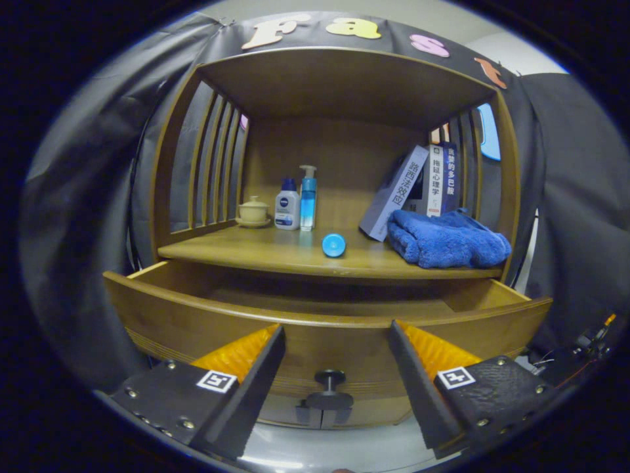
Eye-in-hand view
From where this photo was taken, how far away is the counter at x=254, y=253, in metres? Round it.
About 0.30m from the camera.
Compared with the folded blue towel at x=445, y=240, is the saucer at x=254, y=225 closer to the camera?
No.
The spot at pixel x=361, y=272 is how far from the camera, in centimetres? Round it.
Looks like 25cm.
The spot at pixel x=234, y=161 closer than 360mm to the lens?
No.
